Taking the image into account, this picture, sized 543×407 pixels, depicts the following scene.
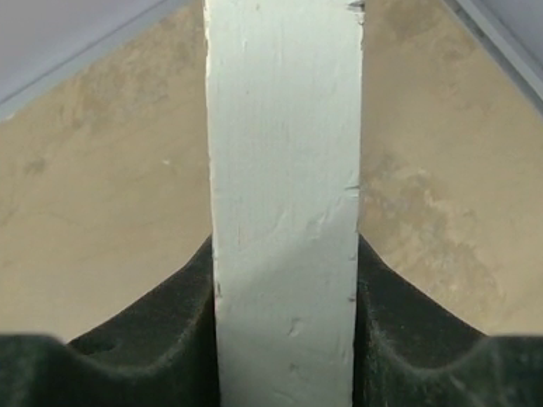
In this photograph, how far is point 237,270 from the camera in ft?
0.29

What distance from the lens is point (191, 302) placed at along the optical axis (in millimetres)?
93

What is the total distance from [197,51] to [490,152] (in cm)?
28.6

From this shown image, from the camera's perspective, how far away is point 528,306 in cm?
44.3

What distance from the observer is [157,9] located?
60.7 cm

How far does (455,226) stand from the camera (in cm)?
47.2

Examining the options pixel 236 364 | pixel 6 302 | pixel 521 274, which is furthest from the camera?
pixel 6 302

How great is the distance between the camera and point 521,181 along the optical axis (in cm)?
46.9

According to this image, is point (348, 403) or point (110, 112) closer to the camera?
point (348, 403)

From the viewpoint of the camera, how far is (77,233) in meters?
0.56

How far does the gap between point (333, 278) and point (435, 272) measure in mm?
399

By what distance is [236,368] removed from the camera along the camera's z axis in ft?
0.30

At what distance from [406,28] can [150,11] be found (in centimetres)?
25.6

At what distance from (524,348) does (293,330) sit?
2.21 inches

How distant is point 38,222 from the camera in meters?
0.57

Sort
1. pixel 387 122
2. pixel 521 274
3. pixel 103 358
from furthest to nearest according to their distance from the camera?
pixel 387 122 → pixel 521 274 → pixel 103 358

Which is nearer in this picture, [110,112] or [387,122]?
[387,122]

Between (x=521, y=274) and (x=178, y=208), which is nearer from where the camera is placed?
(x=521, y=274)

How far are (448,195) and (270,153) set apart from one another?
0.42 m

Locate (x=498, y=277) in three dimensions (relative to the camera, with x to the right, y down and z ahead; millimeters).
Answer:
(170, 55, 454)

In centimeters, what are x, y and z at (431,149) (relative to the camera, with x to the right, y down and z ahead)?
(13.1, -4.4, 49.5)

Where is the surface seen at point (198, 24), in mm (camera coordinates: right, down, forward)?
(-71, -175, 590)

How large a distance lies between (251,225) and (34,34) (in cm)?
56.8
